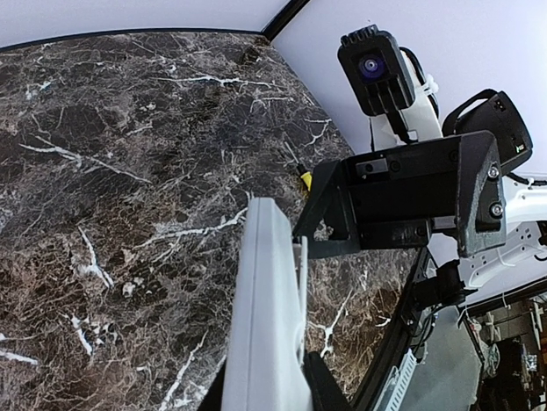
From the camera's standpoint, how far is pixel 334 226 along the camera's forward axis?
202 millimetres

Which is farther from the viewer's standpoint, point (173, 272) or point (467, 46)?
point (467, 46)

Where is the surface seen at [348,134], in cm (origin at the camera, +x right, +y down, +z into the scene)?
(20.2, -19.1, 78.5)

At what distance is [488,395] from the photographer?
217.5cm

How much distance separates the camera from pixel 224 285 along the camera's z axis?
0.351 m

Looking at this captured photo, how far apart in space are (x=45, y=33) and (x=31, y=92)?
138mm

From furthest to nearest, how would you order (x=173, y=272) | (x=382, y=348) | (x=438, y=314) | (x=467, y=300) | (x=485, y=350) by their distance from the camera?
(x=485, y=350), (x=467, y=300), (x=438, y=314), (x=382, y=348), (x=173, y=272)

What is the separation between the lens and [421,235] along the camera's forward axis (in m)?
0.182

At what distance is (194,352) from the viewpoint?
291mm

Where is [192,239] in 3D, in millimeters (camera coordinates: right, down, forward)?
(-97, 40, 351)

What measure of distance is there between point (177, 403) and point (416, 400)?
0.491m

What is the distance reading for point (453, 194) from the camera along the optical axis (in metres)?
0.169

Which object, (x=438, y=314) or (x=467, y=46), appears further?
(x=438, y=314)

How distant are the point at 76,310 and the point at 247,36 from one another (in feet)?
2.234

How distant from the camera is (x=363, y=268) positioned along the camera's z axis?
54.2 centimetres

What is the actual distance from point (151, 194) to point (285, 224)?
26.1cm

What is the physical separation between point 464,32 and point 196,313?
764 millimetres

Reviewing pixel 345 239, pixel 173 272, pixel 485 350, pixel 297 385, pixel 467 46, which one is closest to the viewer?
pixel 297 385

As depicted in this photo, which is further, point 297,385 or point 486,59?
point 486,59

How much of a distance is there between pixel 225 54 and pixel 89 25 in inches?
11.12

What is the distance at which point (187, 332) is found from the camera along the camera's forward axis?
29.6 centimetres

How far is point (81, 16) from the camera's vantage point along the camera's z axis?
0.344 m

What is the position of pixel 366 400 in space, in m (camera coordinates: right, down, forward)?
(0.154, 0.318, 0.406)
